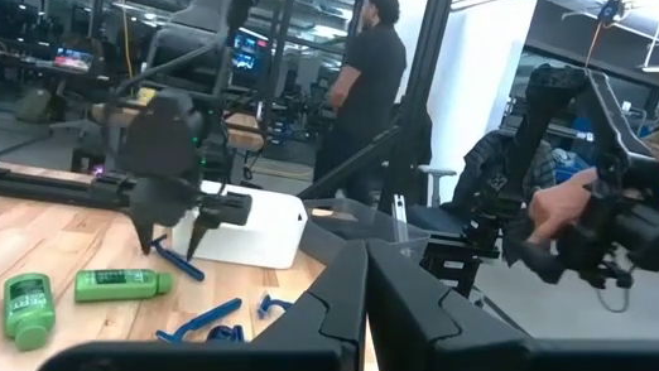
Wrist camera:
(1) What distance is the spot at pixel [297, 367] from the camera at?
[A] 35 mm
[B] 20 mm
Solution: [A] 35 mm
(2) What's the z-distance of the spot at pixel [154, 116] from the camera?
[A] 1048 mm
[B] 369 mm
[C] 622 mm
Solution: [B] 369 mm
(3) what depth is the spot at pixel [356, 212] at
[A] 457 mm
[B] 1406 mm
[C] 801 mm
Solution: [C] 801 mm
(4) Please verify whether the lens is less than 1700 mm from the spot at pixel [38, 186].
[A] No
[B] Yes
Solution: [B] Yes
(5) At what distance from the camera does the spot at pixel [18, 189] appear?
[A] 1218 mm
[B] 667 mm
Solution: [B] 667 mm
